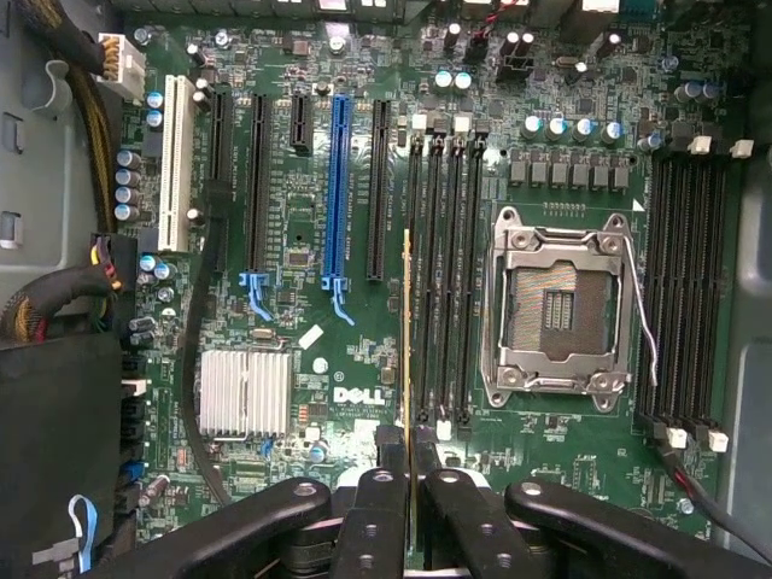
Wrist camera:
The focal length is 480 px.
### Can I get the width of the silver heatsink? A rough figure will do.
0.05 m

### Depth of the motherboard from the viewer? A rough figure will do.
0.25 m

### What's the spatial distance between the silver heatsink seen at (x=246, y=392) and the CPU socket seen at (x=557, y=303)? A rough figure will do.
0.17 m

